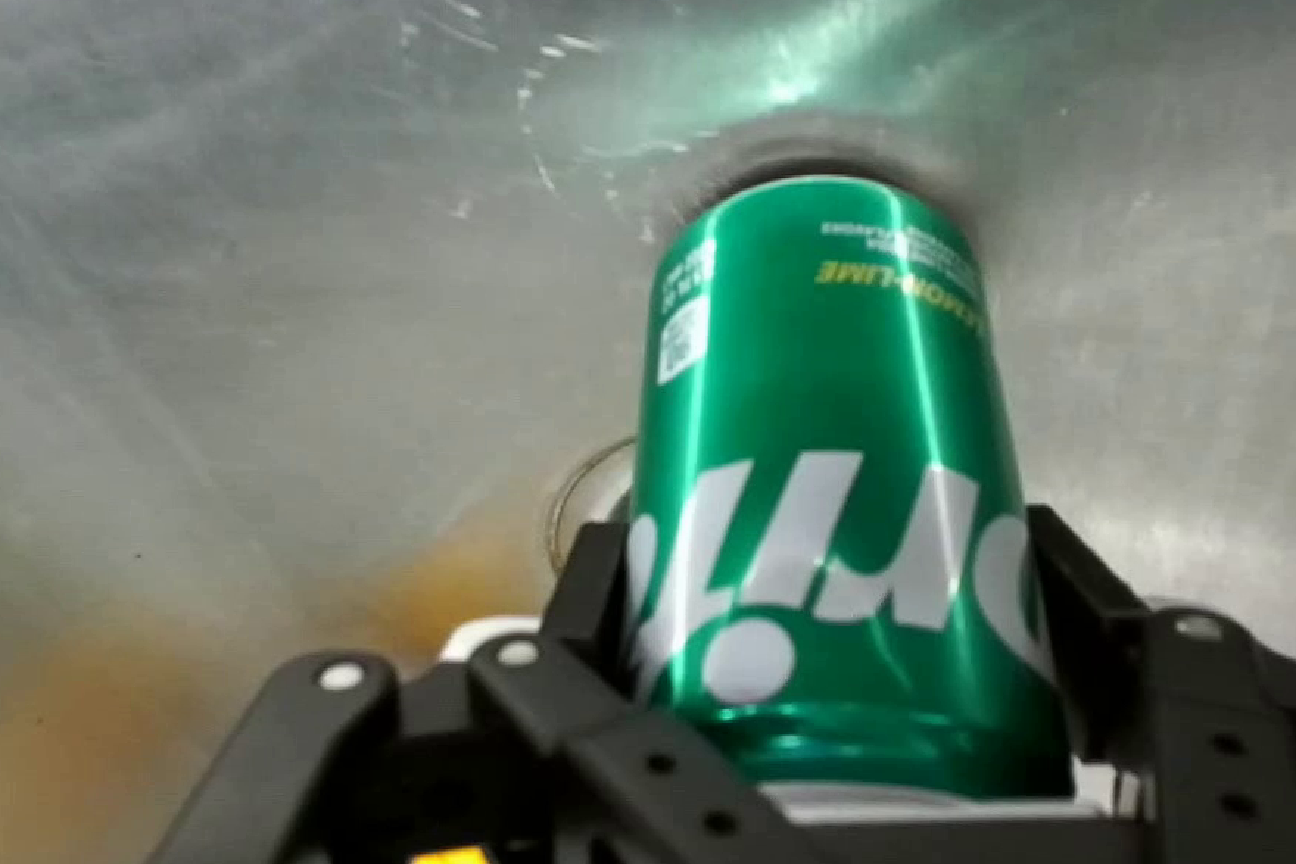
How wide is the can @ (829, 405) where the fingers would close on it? 0.049 m
